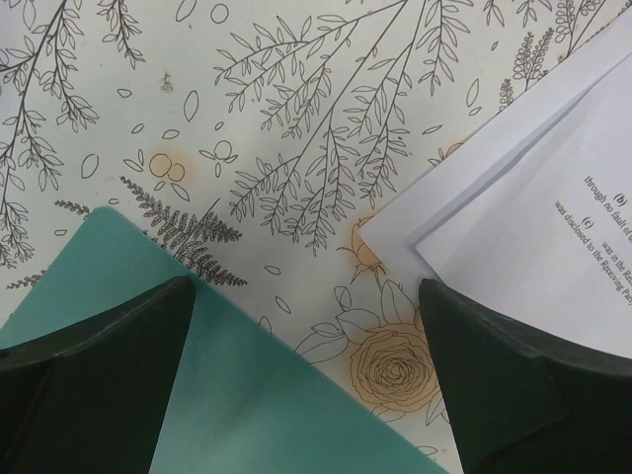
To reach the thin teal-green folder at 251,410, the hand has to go left.
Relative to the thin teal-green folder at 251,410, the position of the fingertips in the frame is higher.
